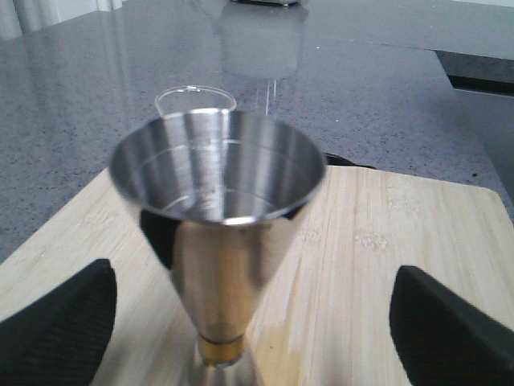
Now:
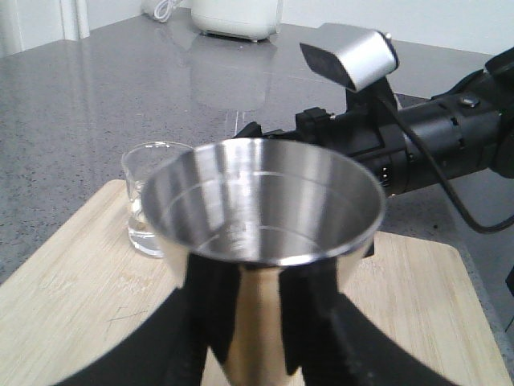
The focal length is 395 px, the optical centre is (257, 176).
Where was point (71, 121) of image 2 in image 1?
[108, 83]
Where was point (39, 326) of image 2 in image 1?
[86, 253]
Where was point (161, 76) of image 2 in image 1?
[191, 41]
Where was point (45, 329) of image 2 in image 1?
[91, 255]
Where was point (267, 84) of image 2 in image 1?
[299, 45]
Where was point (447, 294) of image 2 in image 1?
[486, 233]
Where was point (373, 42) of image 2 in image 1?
moved
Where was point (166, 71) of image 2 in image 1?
[197, 36]
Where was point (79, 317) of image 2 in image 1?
[121, 246]
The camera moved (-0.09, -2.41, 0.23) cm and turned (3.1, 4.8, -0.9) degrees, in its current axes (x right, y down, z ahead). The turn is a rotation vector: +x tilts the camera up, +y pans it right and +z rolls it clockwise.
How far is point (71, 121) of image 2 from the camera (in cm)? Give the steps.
Same point in image 1: (108, 83)
Lens distortion: small
Without the rotation = (108, 83) rotated by (-3.1, -4.8, 0.9) degrees = (72, 100)
Parallax in y = 100 - 121 = -21 px
Pixels from centre = 100 - 176 = -76 px
Depth = (focal length * move down - pixels from centre * move ahead) / parallax = (395 * (-2.41) - (-76) * 0.23) / (-21) = (-951.95 - (-17.48)) / (-21) = -934.47 / (-21) = 44.5 cm
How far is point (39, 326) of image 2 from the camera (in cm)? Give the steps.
Same point in image 1: (86, 253)
Lens distortion: small
Without the rotation = (86, 253) rotated by (-3.1, -4.8, 0.9) degrees = (41, 276)
Parallax in y = 276 - 326 = -50 px
Pixels from centre = 276 - 176 = 100 px
Depth = (focal length * move down - pixels from centre * move ahead) / parallax = (395 * (-2.41) - 100 * 0.23) / (-50) = (-951.95 - 23) / (-50) = -974.95 / (-50) = 19.5 cm
